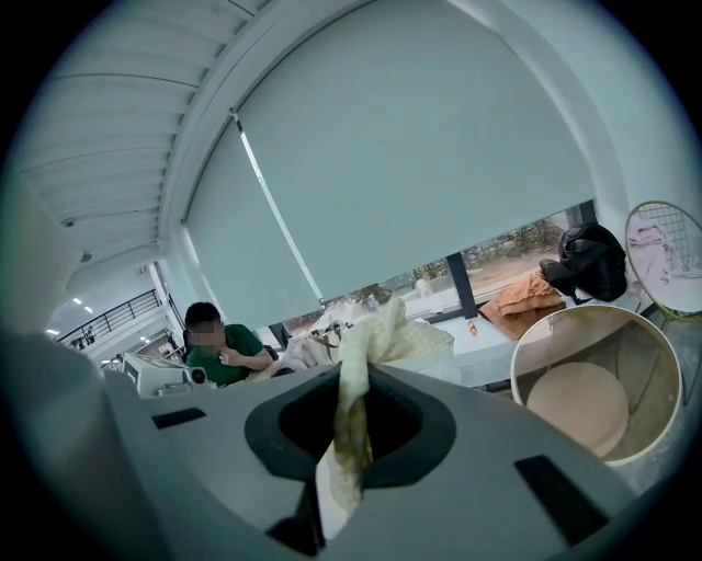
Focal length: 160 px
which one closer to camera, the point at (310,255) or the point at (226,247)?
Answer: The point at (310,255)
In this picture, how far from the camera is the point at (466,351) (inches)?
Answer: 25.5 inches
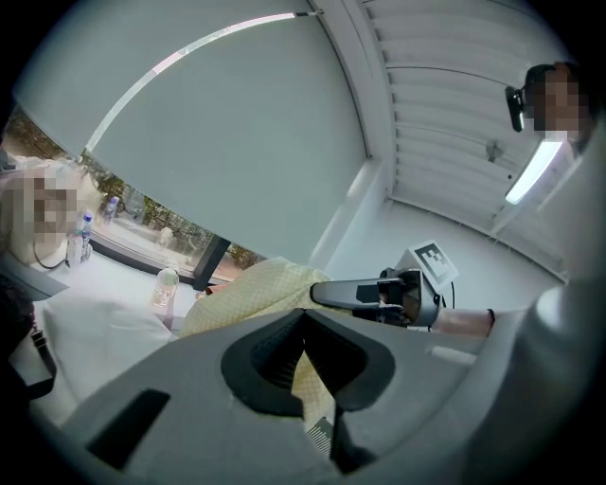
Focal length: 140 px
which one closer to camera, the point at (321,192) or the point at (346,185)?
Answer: The point at (321,192)
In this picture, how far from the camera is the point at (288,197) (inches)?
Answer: 40.6 inches
